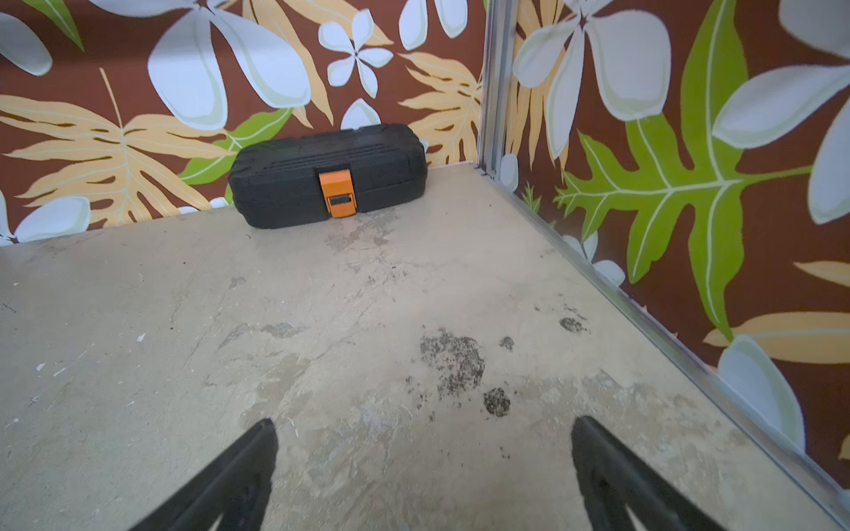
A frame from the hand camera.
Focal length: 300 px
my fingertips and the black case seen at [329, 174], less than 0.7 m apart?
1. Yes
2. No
1.
